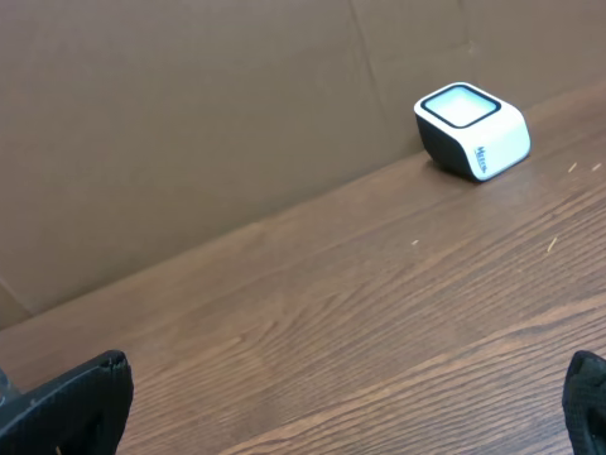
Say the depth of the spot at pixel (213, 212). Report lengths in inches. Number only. 26.1
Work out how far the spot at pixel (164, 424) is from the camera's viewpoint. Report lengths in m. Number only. 0.355
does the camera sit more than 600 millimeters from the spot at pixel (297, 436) nope
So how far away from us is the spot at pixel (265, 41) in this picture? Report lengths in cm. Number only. 55.2
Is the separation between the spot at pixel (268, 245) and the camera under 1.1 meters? yep
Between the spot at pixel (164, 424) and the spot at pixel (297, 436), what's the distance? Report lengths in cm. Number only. 13.1
